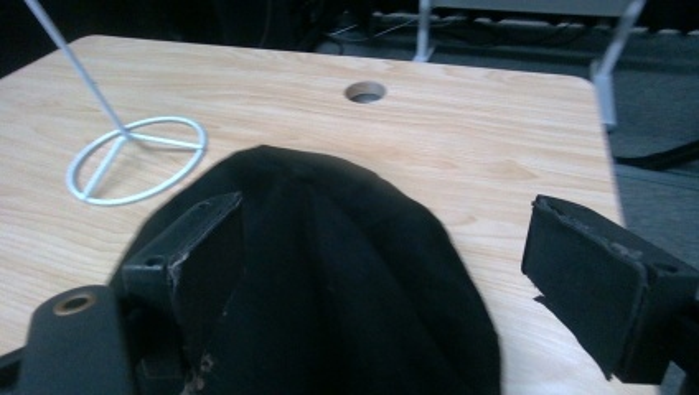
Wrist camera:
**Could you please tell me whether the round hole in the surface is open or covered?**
It is open.

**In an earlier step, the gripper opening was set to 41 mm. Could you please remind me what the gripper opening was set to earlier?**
The gripper opening was set to 41 mm.

**pixel x=401, y=153 or the cap located at x=347, y=247 nearer to camera**
The cap located at x=347, y=247, I think.

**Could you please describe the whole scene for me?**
A light wood-grain tabletop fills most of the view, with a rounded black fabric item that looks like a hat or cap in front of the camera. A white wire stand with a ring-shaped base is at the left, and dark gripper jaws show at the lower edges. Behind the table there is a dark floor area with some cables and metal legs.

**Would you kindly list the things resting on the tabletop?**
A black fabric item that looks like a hat or cap and a white wire stand with a round base are on the tabletop.

